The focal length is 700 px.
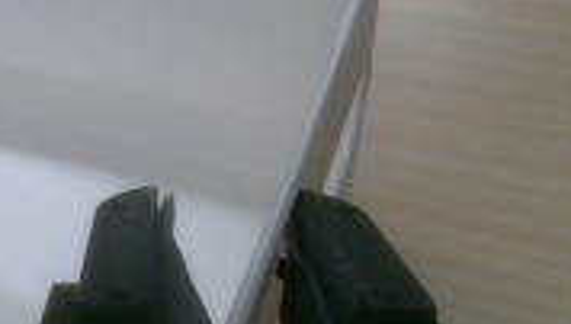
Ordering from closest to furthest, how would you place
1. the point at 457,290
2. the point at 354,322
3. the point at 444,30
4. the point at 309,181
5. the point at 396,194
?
the point at 354,322, the point at 309,181, the point at 457,290, the point at 396,194, the point at 444,30

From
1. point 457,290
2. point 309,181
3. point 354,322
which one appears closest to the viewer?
point 354,322

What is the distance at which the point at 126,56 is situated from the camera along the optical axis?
0.854 ft

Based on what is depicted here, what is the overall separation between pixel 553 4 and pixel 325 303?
0.298 metres

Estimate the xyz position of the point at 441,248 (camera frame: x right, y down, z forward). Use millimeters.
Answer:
(55, 32, 266)

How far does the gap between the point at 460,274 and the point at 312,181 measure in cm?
15.9

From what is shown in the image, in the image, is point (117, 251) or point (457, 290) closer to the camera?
point (117, 251)

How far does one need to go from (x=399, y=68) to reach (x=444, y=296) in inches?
4.33

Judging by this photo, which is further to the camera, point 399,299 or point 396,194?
point 396,194

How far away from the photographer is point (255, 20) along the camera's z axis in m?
0.234

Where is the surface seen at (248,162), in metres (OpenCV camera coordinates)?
(-0.015, 0.000, 0.266)

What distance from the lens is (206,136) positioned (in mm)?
268

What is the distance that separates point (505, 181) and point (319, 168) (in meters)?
0.184

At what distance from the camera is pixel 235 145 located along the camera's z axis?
26.6cm

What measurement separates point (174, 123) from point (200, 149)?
0.047 feet

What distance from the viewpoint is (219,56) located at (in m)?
0.248

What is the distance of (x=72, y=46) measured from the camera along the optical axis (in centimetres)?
26.4

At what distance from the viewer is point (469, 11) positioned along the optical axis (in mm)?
342

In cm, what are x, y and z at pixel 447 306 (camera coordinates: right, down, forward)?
(5.5, 5.0, 25.2)

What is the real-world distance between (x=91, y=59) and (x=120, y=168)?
4.5 centimetres

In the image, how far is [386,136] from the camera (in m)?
0.298

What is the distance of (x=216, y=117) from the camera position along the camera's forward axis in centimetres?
26.3
